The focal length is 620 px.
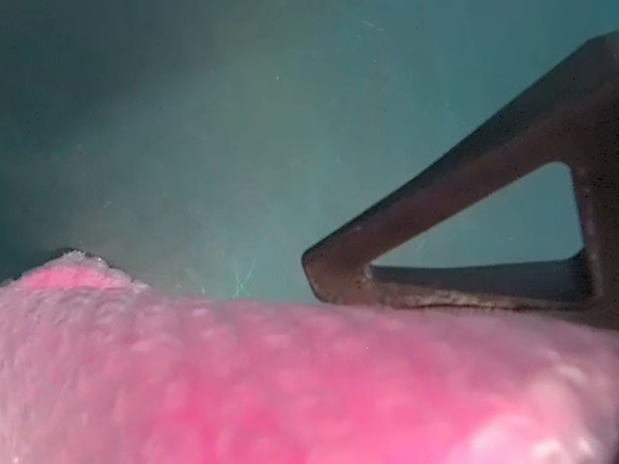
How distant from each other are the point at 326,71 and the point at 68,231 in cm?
13.5

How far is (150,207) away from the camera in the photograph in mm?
226

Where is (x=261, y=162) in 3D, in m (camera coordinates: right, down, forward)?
(-0.021, -0.027, 0.260)

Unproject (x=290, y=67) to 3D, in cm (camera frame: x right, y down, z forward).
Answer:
(-0.9, -6.5, 26.5)

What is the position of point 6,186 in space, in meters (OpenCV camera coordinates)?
(-0.097, -0.013, 0.186)

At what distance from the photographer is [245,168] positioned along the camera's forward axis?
255 mm

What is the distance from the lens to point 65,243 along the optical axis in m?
0.203

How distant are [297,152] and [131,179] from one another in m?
0.081

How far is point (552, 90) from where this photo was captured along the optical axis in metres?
0.149

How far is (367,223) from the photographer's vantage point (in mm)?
157

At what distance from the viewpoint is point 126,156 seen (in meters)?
0.216

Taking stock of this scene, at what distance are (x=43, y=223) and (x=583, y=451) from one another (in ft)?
0.521

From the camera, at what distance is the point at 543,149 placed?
146 mm

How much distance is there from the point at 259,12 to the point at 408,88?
0.095m

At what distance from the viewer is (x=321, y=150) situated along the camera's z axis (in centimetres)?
28.3

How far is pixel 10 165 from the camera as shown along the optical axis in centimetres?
18.6
